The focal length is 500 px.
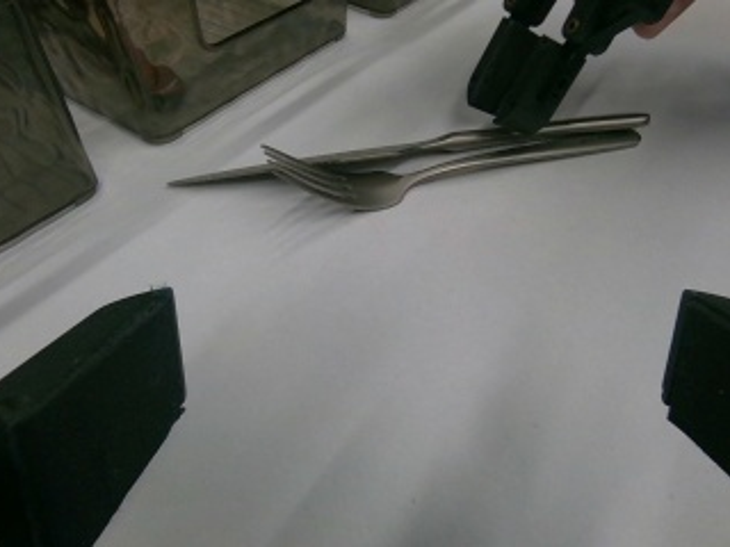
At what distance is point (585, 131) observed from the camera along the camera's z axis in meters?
0.242

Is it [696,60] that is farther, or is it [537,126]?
[696,60]

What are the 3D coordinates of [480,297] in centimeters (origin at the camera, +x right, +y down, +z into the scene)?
(4.2, 0.9, 17.9)

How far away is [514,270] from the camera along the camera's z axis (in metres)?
0.189

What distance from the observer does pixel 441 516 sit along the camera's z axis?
0.131 meters

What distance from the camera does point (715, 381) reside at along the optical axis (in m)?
0.074

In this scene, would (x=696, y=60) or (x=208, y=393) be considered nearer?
(x=208, y=393)

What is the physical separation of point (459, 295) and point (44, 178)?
157mm

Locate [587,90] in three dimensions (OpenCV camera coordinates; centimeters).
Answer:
(12.9, -10.6, 28.1)

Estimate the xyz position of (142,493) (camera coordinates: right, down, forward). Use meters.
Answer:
(-0.059, 0.058, 0.131)

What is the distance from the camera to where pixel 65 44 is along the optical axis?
0.689 feet

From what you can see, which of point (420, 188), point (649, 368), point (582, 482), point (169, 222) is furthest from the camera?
point (420, 188)

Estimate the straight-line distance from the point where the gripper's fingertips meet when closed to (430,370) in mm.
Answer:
53

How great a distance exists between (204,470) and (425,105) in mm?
204

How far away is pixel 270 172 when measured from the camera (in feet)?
0.689

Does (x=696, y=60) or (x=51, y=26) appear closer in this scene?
(x=51, y=26)

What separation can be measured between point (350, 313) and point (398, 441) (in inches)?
1.86

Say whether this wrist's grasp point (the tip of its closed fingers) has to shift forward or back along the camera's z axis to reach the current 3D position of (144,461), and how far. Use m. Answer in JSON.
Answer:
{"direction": "back", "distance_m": 0.036}

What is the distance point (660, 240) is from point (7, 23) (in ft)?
0.805

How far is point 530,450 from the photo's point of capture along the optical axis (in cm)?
14.4

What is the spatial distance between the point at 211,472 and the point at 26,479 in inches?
3.47

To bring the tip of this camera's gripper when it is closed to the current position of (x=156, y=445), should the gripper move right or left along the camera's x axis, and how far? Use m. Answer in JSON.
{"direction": "left", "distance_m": 0.047}

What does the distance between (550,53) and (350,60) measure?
4.98 inches

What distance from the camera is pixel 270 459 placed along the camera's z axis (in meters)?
0.138

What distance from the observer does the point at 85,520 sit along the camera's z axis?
0.063 m

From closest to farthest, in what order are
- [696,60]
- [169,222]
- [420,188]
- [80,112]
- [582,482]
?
1. [582,482]
2. [169,222]
3. [420,188]
4. [80,112]
5. [696,60]

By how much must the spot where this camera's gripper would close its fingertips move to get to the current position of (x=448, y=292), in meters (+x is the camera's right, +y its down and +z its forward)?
(0.017, 0.001, 0.068)
